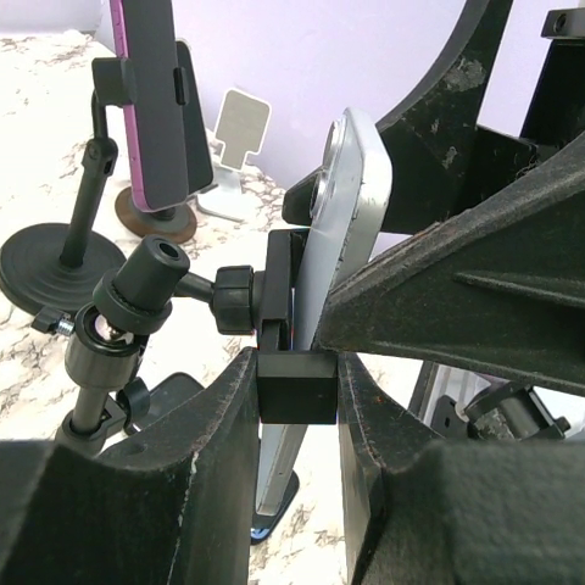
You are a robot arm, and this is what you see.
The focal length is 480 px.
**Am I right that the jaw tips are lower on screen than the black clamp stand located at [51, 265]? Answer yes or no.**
yes

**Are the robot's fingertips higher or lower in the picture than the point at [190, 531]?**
higher

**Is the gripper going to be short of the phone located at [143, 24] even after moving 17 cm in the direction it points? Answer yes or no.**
yes

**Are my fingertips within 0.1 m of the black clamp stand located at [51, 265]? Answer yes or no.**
no

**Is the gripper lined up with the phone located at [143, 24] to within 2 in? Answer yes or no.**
no

